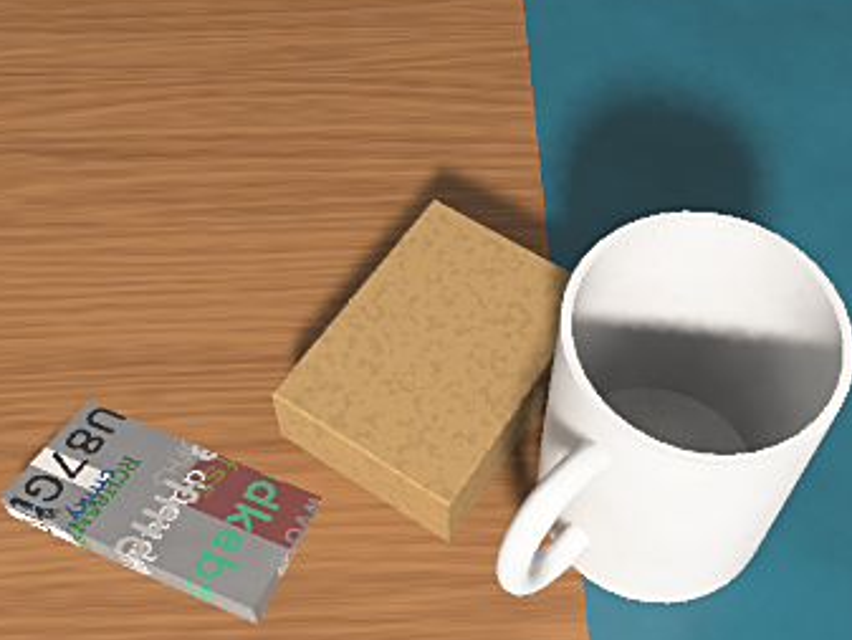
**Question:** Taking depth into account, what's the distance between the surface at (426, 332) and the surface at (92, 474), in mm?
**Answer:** 127 mm.

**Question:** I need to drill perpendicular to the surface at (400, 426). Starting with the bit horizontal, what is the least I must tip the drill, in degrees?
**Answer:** 90 deg.

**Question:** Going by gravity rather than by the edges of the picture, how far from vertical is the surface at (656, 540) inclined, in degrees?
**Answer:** 0 deg.

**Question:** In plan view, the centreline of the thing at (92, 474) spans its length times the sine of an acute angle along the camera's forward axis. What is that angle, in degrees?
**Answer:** 23 deg.

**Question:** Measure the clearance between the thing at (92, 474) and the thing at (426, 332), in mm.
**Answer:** 11 mm.

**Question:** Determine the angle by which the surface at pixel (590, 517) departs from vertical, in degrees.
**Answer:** 0 deg.

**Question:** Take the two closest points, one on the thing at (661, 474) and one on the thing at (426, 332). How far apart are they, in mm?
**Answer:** 8 mm.

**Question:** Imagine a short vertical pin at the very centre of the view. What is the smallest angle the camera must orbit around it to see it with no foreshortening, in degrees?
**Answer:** 59 deg.

